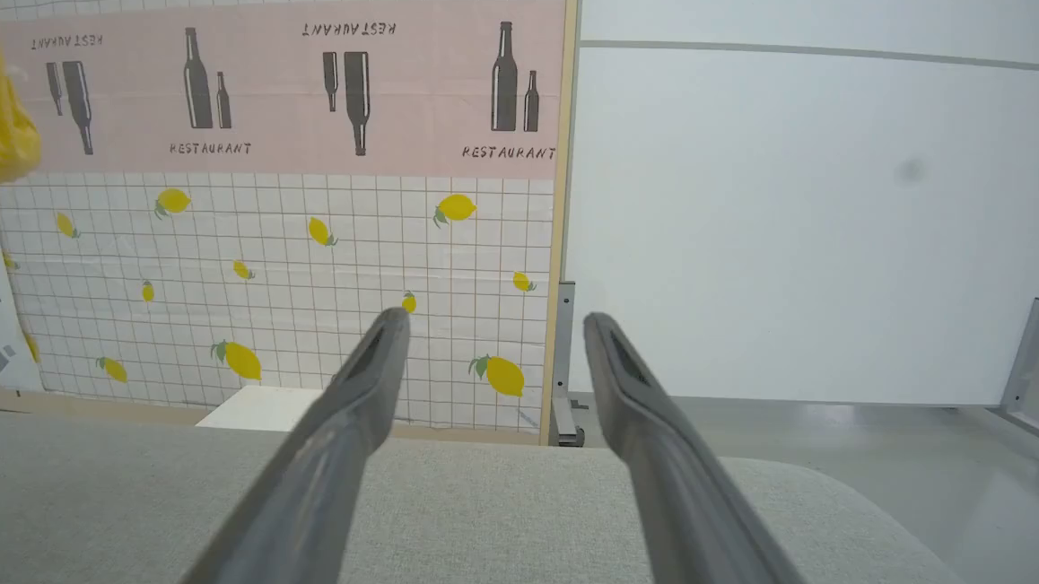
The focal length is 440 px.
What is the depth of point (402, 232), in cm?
86.4
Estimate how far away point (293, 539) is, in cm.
5.9
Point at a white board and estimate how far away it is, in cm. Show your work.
Position in the image: (809, 242)
Opposite edges: (804, 399), (818, 56)
Size in the image = sqrt((818 - 804)^2 + (399 - 56)^2) = 343 px
Actual size: about 77.7 cm
Distance from the camera = focal length * actual size / size in the image = 440 * 77.7 / 343 = 99.7 cm
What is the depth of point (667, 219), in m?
0.98
